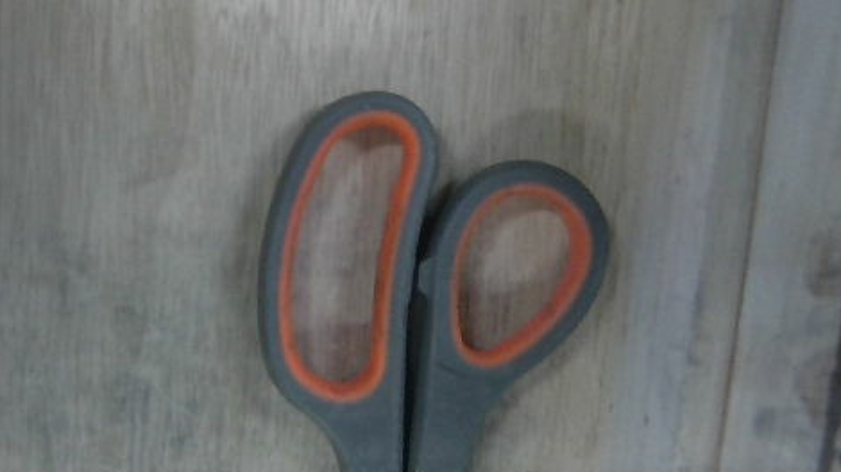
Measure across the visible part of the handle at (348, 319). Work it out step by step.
Real size ≈ 3.3 cm
Endpoints: (259, 310), (405, 325)
Size in the image = √((405 − 259)² + (325 − 310)²) = 147 px
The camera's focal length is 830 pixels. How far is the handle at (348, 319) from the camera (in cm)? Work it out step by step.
Depth = focal length × real size / size in the image = 830 × 3.3 / 147 = 18.6 cm
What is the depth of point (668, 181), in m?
0.181
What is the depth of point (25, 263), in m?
0.185
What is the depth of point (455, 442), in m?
0.190
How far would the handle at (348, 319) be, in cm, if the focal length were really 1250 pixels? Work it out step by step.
Depth = focal length × real size / size in the image = 1250 × 3.3 / 147 = 28.1 cm
